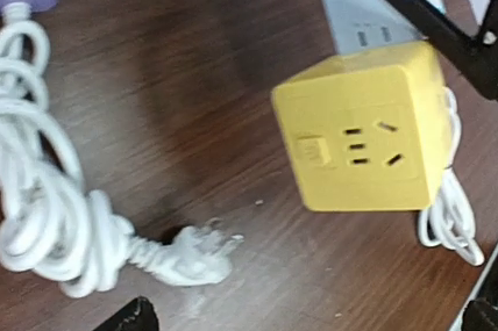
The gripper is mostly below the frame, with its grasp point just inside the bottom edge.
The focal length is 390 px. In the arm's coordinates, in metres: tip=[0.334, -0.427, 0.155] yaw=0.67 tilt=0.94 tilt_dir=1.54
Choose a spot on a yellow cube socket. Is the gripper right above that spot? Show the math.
Yellow cube socket: pixel (363, 116)
Where the gripper would land: (152, 266)
Error right in the image: about 0.037 m
Error up in the image: about 0.065 m
Image right, in the arm's axes = (cos(yaw), sin(yaw)) = (cos(0.67), sin(0.67)) = (0.784, 0.621)
Image up, in the arm's axes = (-sin(yaw), cos(yaw)) = (-0.621, 0.784)
Move = error right * image right + error up * image up = 0.037 * (0.784, 0.621) + 0.065 * (-0.621, 0.784) = (-0.011, 0.074) m
Target = tip + move = (0.334, -0.427) + (-0.011, 0.074) = (0.323, -0.353) m
Distance to move = sqrt((-0.011)^2 + 0.074^2) = 0.075 m
Lined up (within 0.02 m)? 0.075 >= 0.02, so no
